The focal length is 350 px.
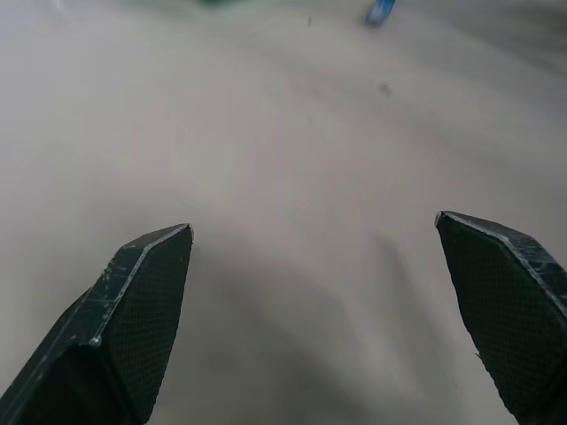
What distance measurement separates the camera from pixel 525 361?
0.065 meters

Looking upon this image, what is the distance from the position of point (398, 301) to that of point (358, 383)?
0.100 feet

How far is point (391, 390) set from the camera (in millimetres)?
101

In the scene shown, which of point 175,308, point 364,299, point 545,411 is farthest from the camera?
point 364,299

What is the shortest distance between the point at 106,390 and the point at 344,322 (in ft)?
0.240

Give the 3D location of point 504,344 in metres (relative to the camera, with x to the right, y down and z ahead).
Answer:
(0.045, 0.027, 0.071)

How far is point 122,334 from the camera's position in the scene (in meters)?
0.061

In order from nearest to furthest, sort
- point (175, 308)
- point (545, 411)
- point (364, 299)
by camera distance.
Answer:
1. point (545, 411)
2. point (175, 308)
3. point (364, 299)

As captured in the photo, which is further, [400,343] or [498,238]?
[400,343]

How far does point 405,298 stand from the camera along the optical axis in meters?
0.118

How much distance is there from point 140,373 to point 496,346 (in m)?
0.074

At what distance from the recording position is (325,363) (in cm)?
10.5

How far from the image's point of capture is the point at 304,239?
0.431 ft

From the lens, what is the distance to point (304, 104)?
0.603 feet

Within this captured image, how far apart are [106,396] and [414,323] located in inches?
3.53

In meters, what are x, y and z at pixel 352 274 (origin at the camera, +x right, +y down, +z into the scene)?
(0.024, 0.022, 0.124)

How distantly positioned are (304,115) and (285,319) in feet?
0.353

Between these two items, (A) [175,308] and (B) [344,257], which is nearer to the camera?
(A) [175,308]

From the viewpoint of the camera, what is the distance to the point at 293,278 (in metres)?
0.121

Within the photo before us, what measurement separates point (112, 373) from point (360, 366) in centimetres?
7.3

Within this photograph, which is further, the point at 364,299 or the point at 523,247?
the point at 364,299

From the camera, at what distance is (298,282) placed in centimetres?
12.1

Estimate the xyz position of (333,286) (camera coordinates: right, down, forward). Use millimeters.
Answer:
(17, 25, 121)
